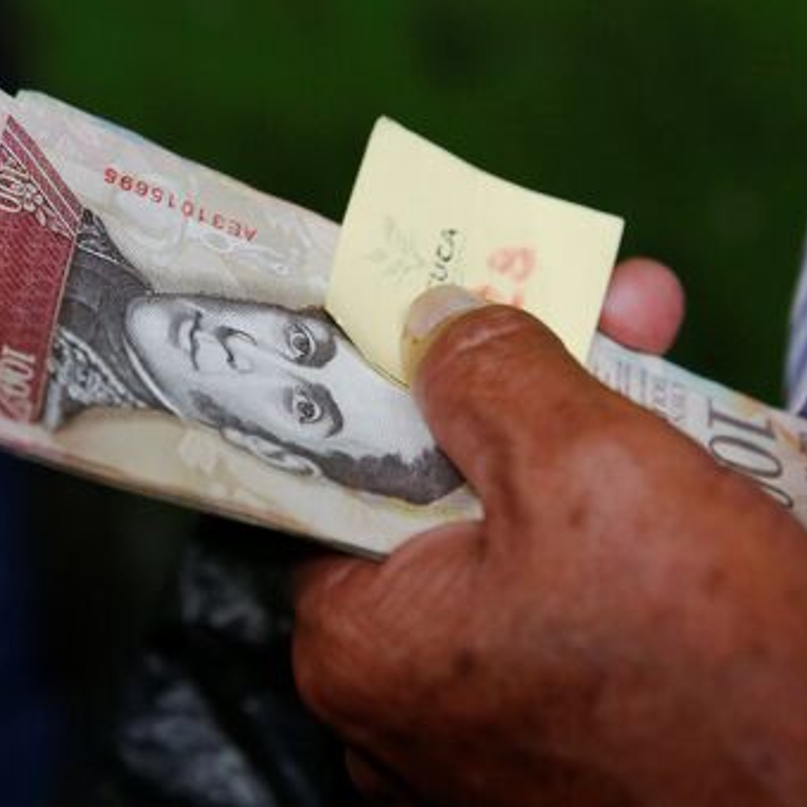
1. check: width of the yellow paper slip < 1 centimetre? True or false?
False
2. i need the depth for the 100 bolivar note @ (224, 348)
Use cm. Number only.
29.8
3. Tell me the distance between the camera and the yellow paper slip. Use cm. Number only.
32.3
